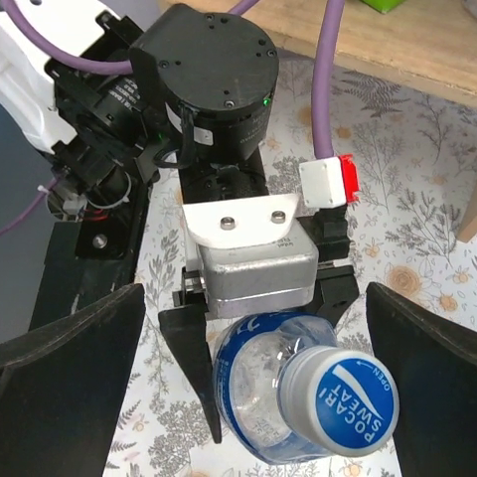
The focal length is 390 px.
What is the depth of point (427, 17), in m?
0.35
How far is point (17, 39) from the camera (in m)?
0.23
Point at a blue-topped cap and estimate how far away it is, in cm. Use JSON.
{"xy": [338, 393], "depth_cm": 10.1}
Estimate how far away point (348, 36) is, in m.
0.35
